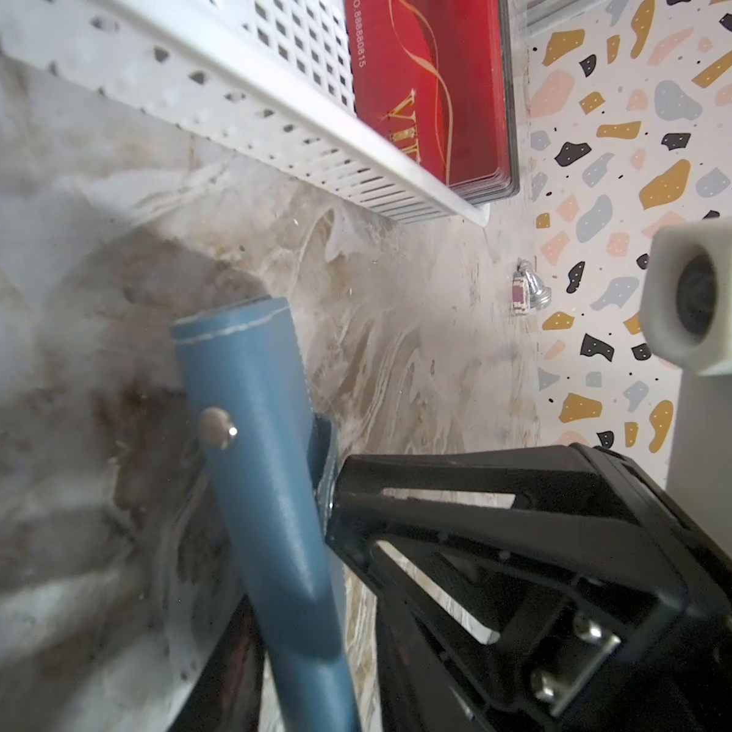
Please give the horizontal and the vertical move that line up the jaws with the white basket at x=203, y=62. Measure in cm.
1.9 centimetres to the left, 10.2 centimetres up
Please tell me the depth of the white basket at x=203, y=62 as seen from the camera. Measure in cm.
6.9 centimetres
